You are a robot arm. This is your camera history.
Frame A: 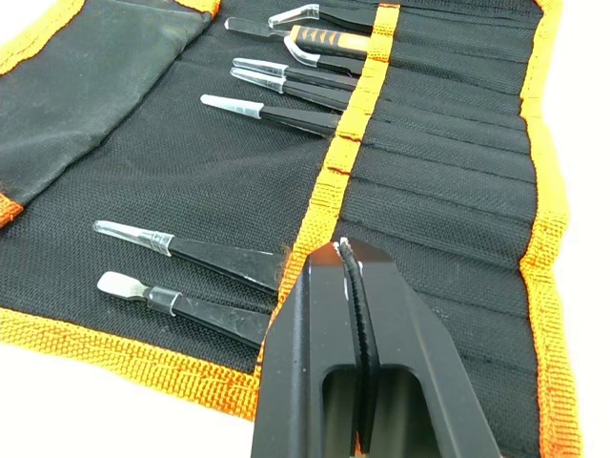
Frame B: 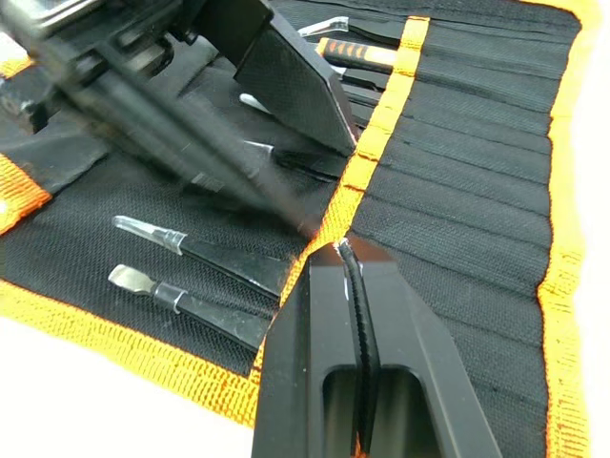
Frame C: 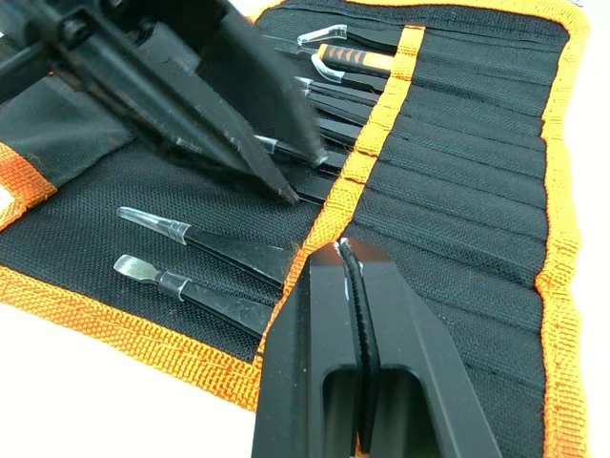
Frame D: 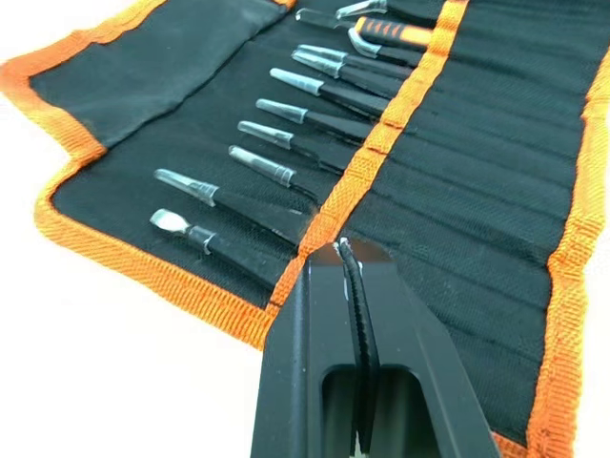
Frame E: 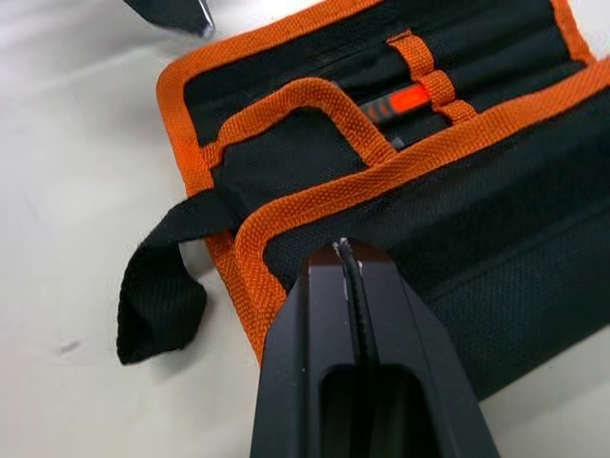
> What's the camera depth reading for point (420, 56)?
13.9cm
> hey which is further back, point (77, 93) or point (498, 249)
point (77, 93)
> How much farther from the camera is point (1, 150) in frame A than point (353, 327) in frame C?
7.0cm
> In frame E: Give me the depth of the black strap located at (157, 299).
10.4cm
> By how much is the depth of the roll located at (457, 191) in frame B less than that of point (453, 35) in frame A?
5.3cm
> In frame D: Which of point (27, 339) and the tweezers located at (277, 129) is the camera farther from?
the tweezers located at (277, 129)
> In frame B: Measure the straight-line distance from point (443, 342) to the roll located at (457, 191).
7.6cm
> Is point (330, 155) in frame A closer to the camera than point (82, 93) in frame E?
yes
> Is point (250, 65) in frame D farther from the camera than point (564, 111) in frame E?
yes
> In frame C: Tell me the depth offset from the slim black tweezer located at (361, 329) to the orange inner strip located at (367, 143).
7.2cm
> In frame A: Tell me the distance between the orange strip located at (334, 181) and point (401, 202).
2.3cm
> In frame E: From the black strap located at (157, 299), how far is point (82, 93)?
11.0cm
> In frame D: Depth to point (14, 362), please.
9.5cm
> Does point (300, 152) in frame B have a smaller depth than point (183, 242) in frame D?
no
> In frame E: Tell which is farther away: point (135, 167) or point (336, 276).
point (135, 167)
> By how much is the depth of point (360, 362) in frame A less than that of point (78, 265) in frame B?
5.6cm
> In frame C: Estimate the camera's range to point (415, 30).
18.5cm
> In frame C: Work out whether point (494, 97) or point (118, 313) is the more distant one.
point (494, 97)
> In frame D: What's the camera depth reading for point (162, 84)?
15.4cm
